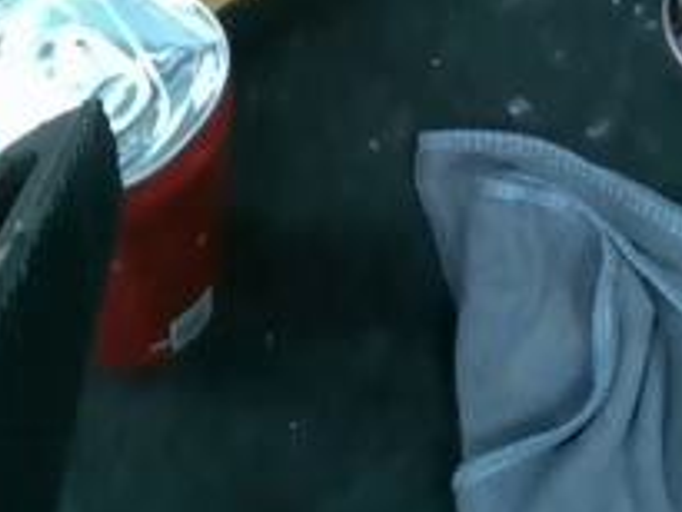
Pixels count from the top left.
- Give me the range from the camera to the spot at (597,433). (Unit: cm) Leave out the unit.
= 31.5
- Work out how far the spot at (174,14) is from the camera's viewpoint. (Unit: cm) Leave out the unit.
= 21.2
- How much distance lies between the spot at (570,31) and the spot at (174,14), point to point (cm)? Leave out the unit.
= 21.4
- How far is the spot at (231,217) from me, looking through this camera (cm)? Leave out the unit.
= 35.4
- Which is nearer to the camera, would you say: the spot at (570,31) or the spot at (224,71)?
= spot at (224,71)
